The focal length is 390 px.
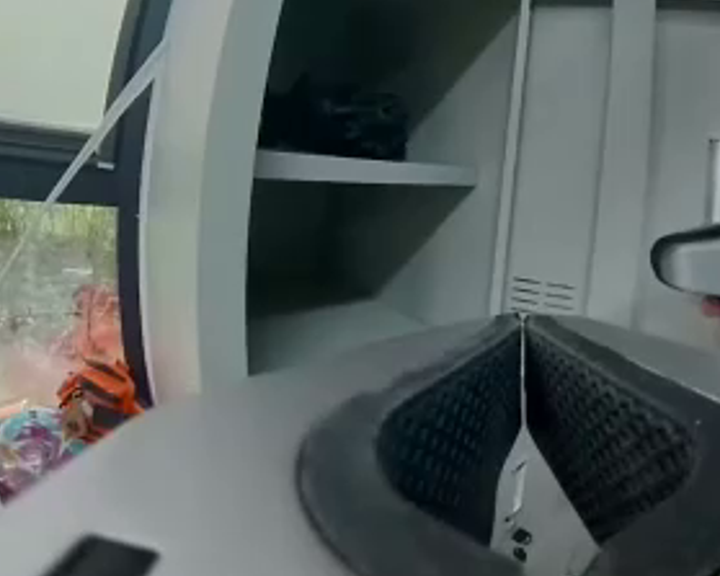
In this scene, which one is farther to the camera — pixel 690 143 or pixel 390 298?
pixel 390 298

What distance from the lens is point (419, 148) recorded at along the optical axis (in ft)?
1.637

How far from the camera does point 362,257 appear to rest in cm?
63.5

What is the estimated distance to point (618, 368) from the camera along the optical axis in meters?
0.076

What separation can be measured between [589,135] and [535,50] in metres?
0.112

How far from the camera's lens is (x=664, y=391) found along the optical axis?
0.065 metres

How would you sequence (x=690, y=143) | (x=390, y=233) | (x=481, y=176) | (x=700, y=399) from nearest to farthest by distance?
(x=700, y=399)
(x=690, y=143)
(x=481, y=176)
(x=390, y=233)

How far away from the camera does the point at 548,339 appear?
0.096 m

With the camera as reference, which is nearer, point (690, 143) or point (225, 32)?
point (225, 32)

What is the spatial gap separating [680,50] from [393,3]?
0.412 meters

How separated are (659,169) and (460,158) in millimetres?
234

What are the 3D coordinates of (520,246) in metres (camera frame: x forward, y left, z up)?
(0.392, -0.164, 0.037)

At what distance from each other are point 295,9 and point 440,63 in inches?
11.15

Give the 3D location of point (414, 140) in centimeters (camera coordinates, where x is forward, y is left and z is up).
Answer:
(50.6, -6.5, 19.4)

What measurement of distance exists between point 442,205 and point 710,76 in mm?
346

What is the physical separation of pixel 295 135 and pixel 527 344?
0.369 meters

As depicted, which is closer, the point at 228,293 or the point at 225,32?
the point at 225,32

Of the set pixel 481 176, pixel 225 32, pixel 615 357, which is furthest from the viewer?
pixel 481 176

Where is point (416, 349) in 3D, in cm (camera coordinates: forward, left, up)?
(9.9, -1.3, -1.5)

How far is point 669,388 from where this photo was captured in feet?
0.212

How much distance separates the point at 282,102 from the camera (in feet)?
1.339

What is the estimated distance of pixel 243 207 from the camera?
249 millimetres

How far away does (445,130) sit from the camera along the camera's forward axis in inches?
17.92
